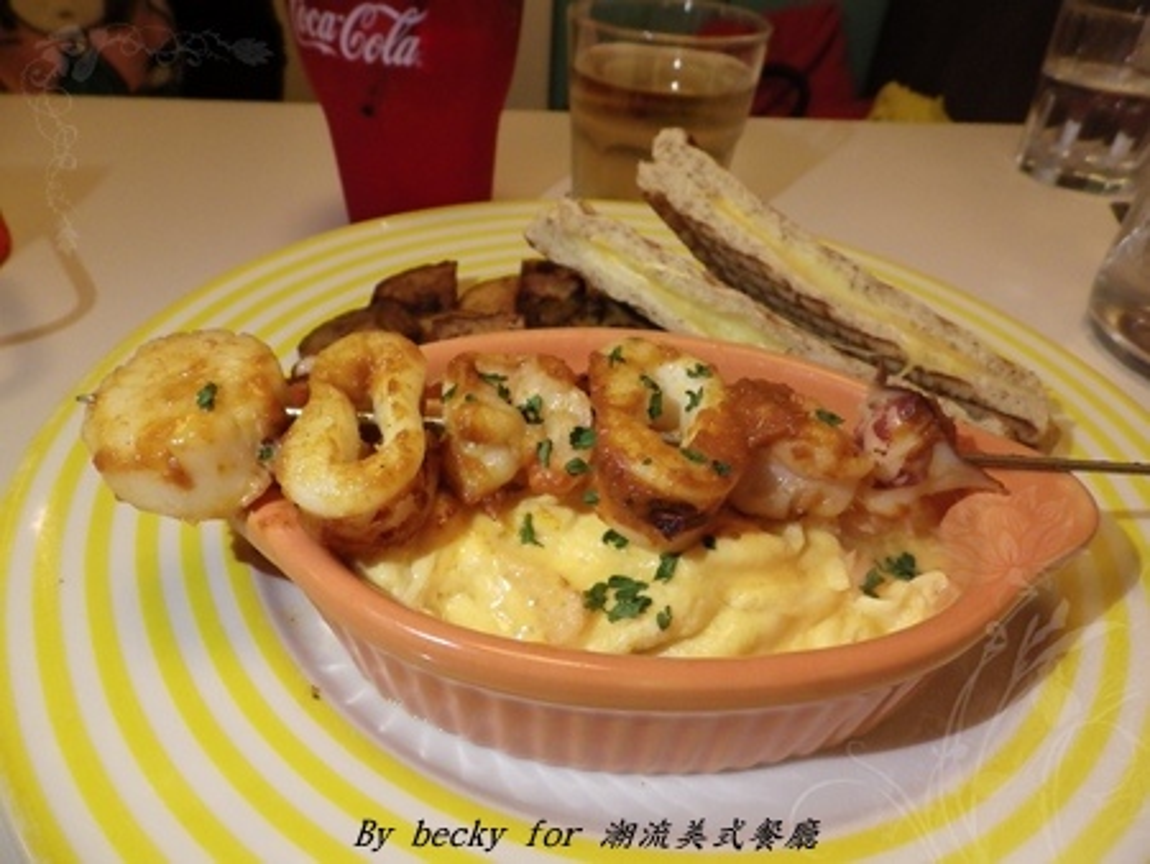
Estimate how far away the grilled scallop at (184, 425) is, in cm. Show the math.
Edge pixels: (82, 423), (284, 423)
Real span ≈ 4.2 cm
Span in pixels = 284 − 82 = 202 px
Focal length ≈ 730 px
Depth = focal length × real span ÷ span in pixels = 730 × 4.2 ÷ 202 = 15.2 cm
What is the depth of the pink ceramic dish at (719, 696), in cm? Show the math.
Edge pixels: (260, 497), (1033, 589)
Real span ≈ 18.7 cm
Span in pixels = √((1033 − 260)² + (589 − 497)²) = 778 px
Depth = focal length × real span ÷ span in pixels = 730 × 18.7 ÷ 778 = 17.5 cm
